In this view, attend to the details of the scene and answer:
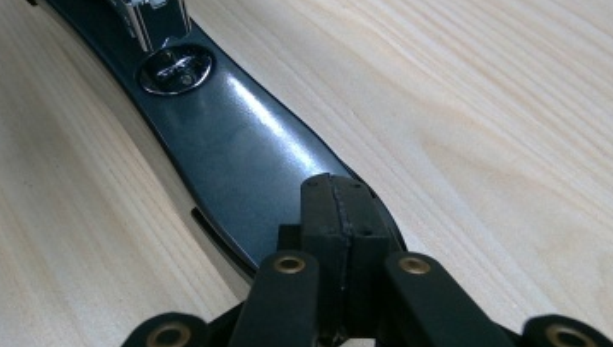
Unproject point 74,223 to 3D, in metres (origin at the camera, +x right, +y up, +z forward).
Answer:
(-0.078, -0.017, 0.122)

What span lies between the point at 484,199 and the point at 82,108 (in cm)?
15.8

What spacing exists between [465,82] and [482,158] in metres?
0.039

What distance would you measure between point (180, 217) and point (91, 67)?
80mm

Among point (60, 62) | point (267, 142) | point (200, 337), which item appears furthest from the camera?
point (60, 62)

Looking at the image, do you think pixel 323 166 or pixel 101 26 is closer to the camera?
pixel 323 166

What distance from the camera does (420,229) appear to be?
13.2 cm

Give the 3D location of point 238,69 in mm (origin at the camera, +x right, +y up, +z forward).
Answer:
(-26, 39, 140)

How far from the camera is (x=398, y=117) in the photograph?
0.155 m

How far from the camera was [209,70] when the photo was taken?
13.8 cm

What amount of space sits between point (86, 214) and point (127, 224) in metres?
0.015

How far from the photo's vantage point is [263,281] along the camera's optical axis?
65 mm

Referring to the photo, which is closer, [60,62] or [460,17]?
[60,62]

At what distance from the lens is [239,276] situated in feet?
0.387

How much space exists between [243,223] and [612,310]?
4.98 inches

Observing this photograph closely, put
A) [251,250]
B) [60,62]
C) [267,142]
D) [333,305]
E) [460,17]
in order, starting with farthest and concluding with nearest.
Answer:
[460,17]
[60,62]
[267,142]
[251,250]
[333,305]

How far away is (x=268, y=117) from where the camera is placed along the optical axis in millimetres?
130

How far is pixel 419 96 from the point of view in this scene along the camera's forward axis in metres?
0.161

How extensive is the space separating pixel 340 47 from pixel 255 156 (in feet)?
0.255

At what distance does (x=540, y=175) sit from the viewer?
14.8cm

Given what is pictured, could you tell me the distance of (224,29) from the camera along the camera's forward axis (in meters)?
0.169

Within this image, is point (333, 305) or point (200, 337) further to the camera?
point (333, 305)

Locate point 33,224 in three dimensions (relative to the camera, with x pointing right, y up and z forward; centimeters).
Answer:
(-9.1, -1.7, 12.0)
